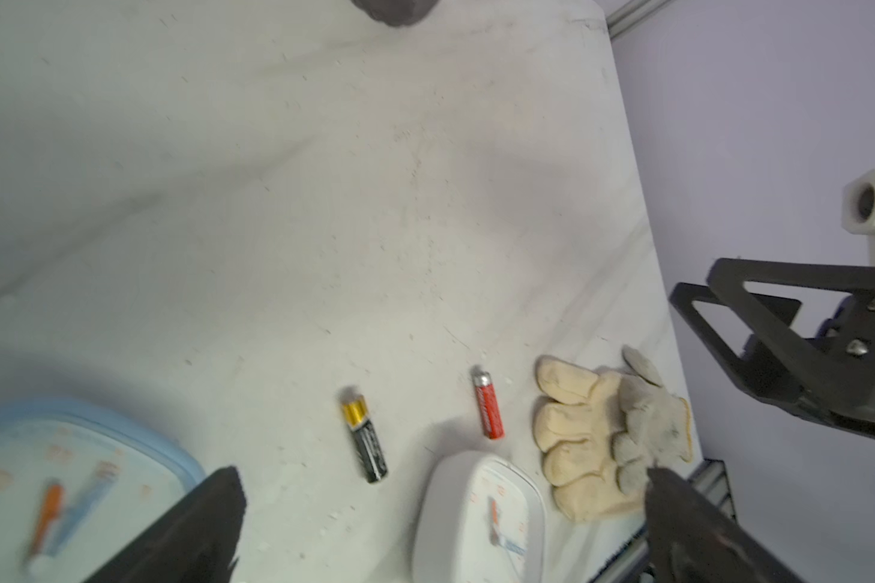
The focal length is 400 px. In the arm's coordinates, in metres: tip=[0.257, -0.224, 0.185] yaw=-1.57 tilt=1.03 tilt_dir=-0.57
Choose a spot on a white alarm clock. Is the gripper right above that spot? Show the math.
White alarm clock: at (478, 552)
Going straight down, the gripper lands at: (237, 451)
Gap right in the image ~ 0.140 m
Gap up in the image ~ -0.060 m
Image right, in the arm's axes = (cos(yaw), sin(yaw)) = (cos(-1.57), sin(-1.57)) = (0.001, -1.000)
Image up, in the arm's axes = (-sin(yaw), cos(yaw)) = (1.000, 0.001)
Move = gap right * image right + gap up * image up = 0.140 * (0.001, -1.000) + (-0.060) * (1.000, 0.001) = (-0.060, -0.140) m
New position = tip + move = (0.257, -0.224) + (-0.060, -0.140) = (0.197, -0.364) m
Length of the move = sqrt((-0.060)**2 + (-0.140)**2) = 0.152 m
Lined up (within 0.02 m)? 0.152 >= 0.02, so no
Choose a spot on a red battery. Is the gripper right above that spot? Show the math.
Red battery: at (482, 379)
Going straight down, the gripper lands at: (237, 451)
Gap right in the image ~ 0.174 m
Gap up in the image ~ 0.042 m
Image right, in the arm's axes = (cos(yaw), sin(yaw)) = (cos(-1.57), sin(-1.57)) = (0.001, -1.000)
Image up, in the arm's axes = (-sin(yaw), cos(yaw)) = (1.000, 0.001)
Move = gap right * image right + gap up * image up = 0.174 * (0.001, -1.000) + 0.042 * (1.000, 0.001) = (0.042, -0.174) m
New position = tip + move = (0.257, -0.224) + (0.042, -0.174) = (0.299, -0.398) m
Length of the move = sqrt(0.042**2 + (-0.174)**2) = 0.179 m
Lined up (within 0.02 m)? 0.179 >= 0.02, so no
